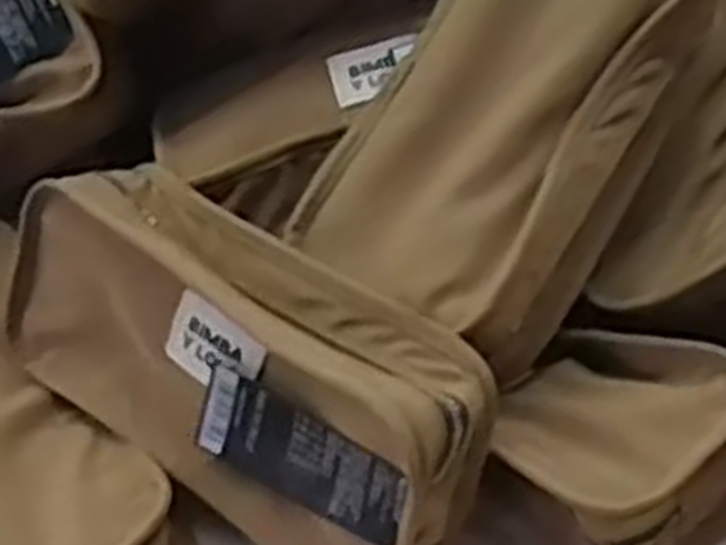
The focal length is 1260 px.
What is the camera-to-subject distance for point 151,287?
0.453 m

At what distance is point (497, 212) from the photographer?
0.453m

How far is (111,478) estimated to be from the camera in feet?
1.465

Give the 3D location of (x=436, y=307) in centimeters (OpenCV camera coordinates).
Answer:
(2.5, 1.2, 44.1)

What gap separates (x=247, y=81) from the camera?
555 mm

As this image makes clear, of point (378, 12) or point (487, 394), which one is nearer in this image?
point (487, 394)

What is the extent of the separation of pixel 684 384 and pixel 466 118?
120mm

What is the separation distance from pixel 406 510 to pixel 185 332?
10.3cm

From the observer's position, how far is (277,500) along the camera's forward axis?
440 mm

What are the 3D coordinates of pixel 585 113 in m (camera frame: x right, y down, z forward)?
(0.079, -0.057, 0.462)

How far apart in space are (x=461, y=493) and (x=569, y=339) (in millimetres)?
77

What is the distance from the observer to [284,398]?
0.428 meters

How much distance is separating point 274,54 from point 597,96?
0.155 m

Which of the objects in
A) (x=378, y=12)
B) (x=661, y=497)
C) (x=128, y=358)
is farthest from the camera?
(x=378, y=12)

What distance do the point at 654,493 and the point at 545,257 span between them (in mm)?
88

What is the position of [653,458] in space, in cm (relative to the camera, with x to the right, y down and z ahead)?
(9.6, 6.2, 43.1)

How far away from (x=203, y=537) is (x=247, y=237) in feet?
0.371

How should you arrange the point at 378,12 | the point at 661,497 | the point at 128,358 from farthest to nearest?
the point at 378,12 → the point at 128,358 → the point at 661,497

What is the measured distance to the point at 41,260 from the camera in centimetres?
47.8

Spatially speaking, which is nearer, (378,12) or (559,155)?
(559,155)

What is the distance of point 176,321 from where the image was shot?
446 millimetres

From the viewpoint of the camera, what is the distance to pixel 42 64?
48.3cm

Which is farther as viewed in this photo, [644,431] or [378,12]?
[378,12]
